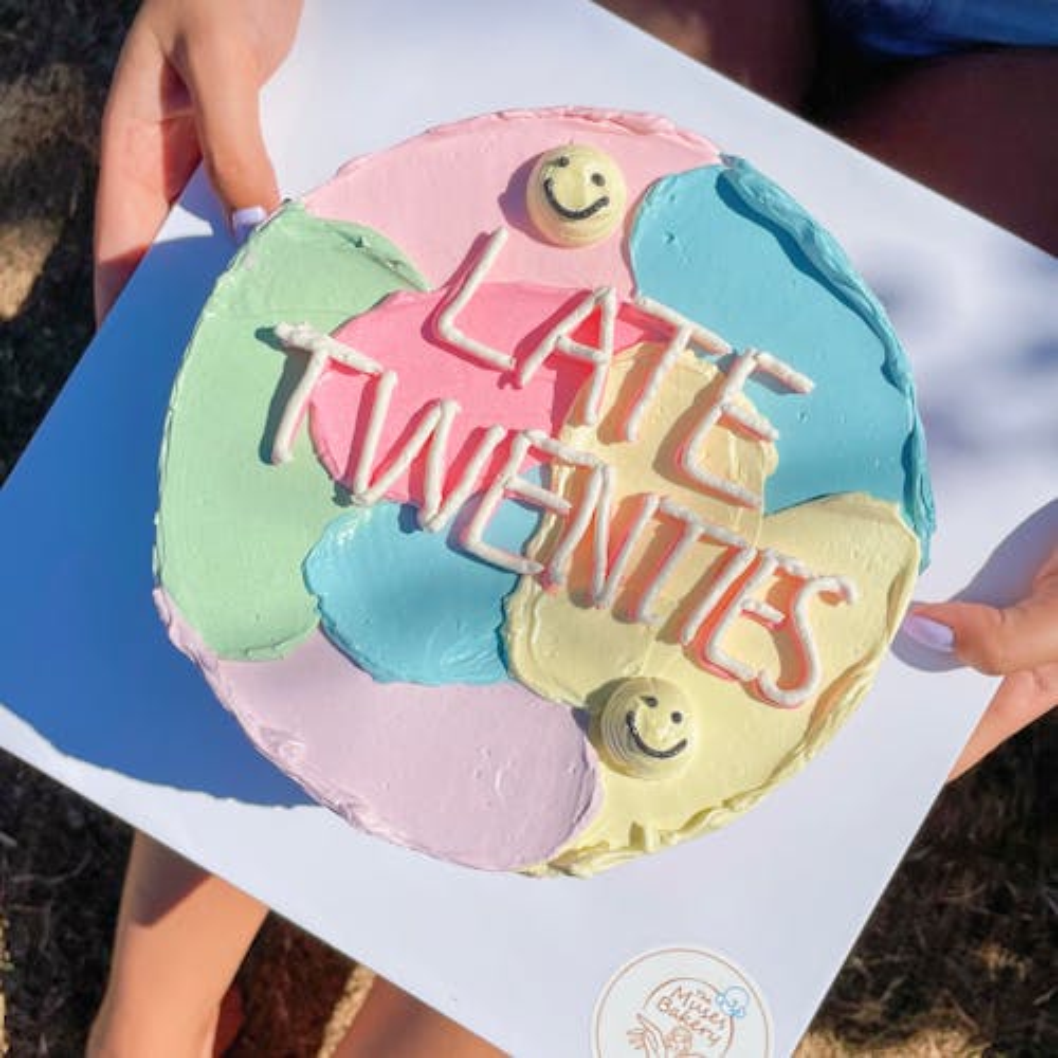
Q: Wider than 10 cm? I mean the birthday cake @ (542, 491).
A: yep
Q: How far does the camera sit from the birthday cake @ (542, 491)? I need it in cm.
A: I'd say 54 cm.
